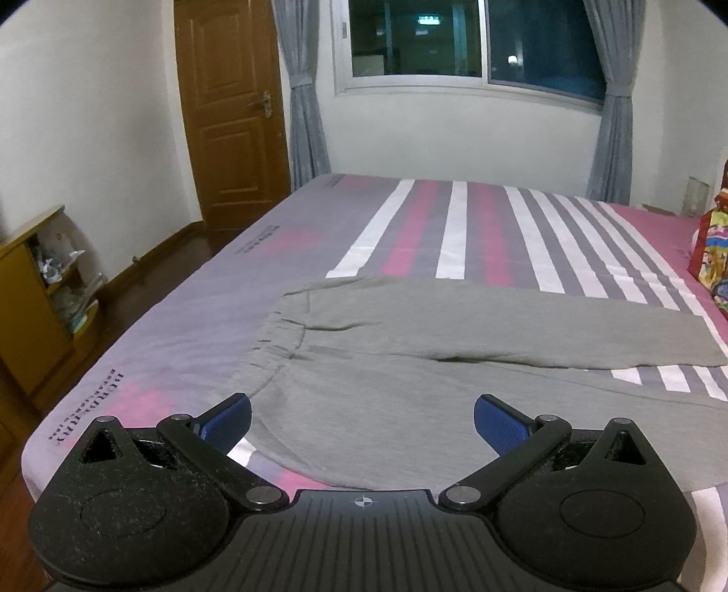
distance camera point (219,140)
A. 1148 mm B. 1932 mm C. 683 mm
B
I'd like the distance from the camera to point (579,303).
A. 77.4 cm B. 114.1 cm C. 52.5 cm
C
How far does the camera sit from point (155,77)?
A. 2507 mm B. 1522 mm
B
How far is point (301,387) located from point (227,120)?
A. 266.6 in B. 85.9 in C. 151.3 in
B
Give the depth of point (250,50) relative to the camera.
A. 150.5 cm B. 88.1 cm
A
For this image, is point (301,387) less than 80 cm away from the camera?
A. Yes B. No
A
